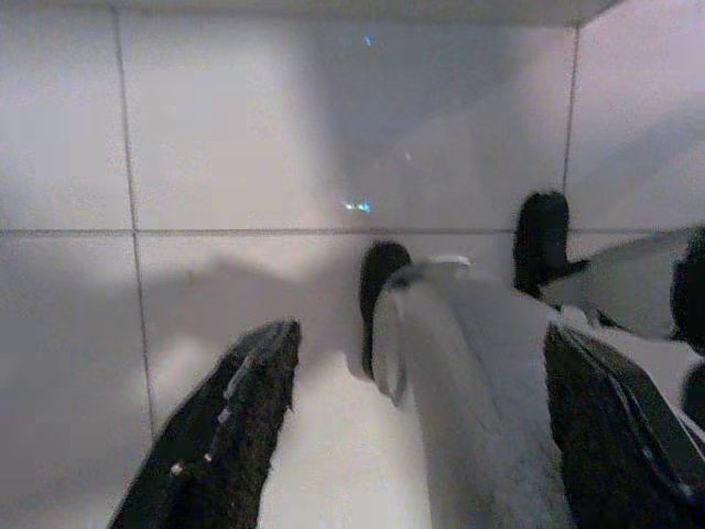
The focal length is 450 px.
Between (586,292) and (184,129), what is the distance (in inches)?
20.58

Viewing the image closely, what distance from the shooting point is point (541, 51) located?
0.596m

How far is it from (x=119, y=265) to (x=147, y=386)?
169mm

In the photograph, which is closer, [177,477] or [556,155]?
[177,477]

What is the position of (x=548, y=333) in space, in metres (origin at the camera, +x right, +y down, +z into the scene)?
(0.046, 0.017, 0.108)

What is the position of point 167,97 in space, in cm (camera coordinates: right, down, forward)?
(-23.6, -20.7, 54.8)

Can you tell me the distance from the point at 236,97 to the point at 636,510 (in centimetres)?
57.6

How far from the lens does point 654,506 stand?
0.070 meters

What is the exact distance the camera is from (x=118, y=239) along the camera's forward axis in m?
0.571

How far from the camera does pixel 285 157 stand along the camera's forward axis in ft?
1.881

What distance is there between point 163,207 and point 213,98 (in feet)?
0.497

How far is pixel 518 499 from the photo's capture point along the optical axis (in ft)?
0.320

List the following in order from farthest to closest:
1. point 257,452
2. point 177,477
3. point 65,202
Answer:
1. point 65,202
2. point 257,452
3. point 177,477

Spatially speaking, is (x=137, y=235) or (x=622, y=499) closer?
(x=622, y=499)

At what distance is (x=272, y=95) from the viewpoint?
1.827ft

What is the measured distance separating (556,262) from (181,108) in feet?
1.736

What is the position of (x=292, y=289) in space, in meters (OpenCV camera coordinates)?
(-0.089, 0.033, 0.603)

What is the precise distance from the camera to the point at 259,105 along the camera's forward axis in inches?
21.96

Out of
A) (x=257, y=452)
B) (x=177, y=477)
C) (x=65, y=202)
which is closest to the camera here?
(x=177, y=477)

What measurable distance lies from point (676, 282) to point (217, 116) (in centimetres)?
51.0

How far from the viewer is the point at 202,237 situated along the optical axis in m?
0.580

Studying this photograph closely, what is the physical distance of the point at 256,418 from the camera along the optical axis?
0.287 ft

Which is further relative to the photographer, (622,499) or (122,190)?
(122,190)
